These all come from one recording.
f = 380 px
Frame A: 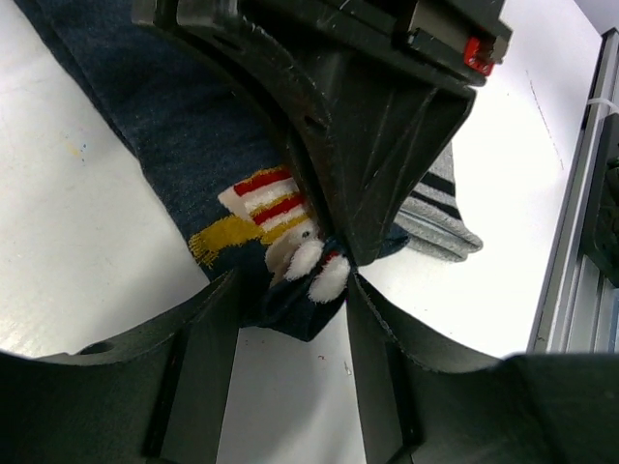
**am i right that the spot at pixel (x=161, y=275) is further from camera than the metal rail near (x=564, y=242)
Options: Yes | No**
No

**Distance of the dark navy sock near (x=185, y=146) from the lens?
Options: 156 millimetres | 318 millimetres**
156 millimetres

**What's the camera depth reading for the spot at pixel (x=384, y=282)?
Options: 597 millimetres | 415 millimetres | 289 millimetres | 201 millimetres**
201 millimetres

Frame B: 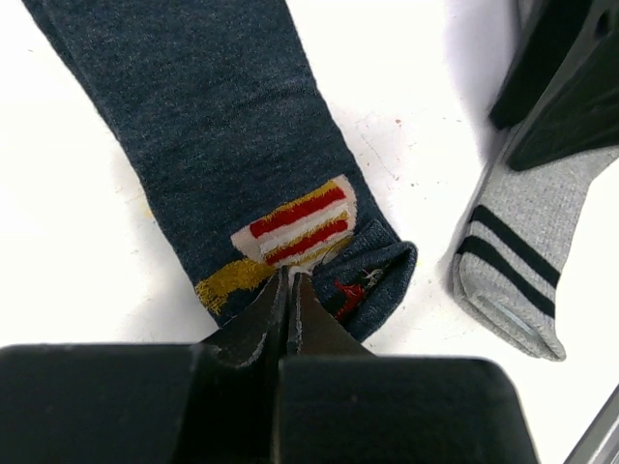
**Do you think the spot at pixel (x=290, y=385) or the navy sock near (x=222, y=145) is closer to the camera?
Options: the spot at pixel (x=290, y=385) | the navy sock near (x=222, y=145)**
the spot at pixel (x=290, y=385)

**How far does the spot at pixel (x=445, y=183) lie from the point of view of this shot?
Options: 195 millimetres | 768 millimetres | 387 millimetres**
195 millimetres

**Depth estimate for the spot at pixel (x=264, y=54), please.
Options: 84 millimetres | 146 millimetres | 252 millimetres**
146 millimetres

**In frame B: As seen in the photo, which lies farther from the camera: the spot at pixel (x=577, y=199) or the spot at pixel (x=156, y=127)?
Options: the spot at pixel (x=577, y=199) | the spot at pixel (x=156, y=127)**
the spot at pixel (x=577, y=199)

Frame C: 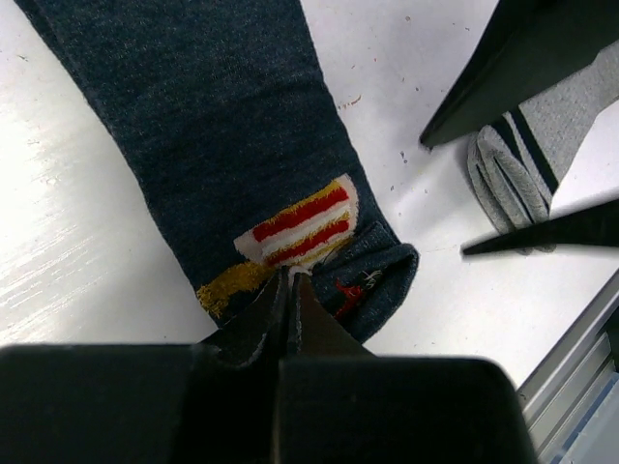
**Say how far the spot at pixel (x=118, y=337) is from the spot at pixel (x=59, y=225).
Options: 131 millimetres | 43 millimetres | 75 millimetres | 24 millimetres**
43 millimetres

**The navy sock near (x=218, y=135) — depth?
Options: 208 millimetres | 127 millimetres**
127 millimetres

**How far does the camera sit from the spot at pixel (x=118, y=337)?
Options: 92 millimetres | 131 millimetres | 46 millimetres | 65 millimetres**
131 millimetres

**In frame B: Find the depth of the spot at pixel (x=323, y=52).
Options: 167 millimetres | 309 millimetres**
167 millimetres

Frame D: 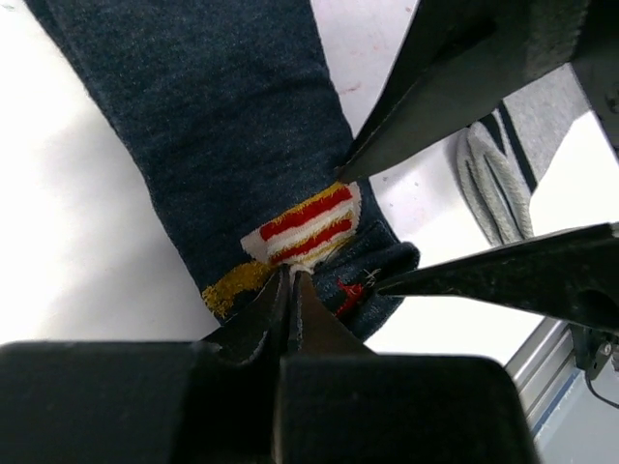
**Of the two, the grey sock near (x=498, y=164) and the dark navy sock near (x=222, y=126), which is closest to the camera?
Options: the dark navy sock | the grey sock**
the dark navy sock

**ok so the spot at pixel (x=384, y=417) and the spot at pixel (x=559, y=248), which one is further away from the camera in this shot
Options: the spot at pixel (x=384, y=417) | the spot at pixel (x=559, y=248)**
the spot at pixel (x=559, y=248)

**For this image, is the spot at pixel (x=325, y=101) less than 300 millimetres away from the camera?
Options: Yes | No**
Yes

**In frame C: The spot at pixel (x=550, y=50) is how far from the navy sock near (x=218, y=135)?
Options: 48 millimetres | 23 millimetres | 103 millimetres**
103 millimetres

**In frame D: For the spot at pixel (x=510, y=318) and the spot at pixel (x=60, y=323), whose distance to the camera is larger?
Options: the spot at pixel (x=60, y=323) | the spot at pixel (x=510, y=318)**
the spot at pixel (x=510, y=318)

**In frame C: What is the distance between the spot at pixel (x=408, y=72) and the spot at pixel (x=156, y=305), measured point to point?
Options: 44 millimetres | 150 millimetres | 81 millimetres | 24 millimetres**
150 millimetres

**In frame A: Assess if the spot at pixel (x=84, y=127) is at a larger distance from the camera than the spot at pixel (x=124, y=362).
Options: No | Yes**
Yes

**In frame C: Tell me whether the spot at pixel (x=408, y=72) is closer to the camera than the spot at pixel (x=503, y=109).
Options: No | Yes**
No

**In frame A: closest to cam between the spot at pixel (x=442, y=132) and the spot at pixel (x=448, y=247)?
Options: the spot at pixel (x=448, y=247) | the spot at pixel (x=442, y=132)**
the spot at pixel (x=442, y=132)

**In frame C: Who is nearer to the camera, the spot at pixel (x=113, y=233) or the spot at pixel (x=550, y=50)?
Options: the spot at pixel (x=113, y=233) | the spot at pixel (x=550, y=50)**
the spot at pixel (x=550, y=50)

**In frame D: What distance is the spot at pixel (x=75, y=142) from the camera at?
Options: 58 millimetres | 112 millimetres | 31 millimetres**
112 millimetres

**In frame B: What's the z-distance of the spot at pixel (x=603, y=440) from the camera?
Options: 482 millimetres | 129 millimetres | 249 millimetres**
249 millimetres

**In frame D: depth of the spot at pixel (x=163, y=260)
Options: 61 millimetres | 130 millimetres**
130 millimetres

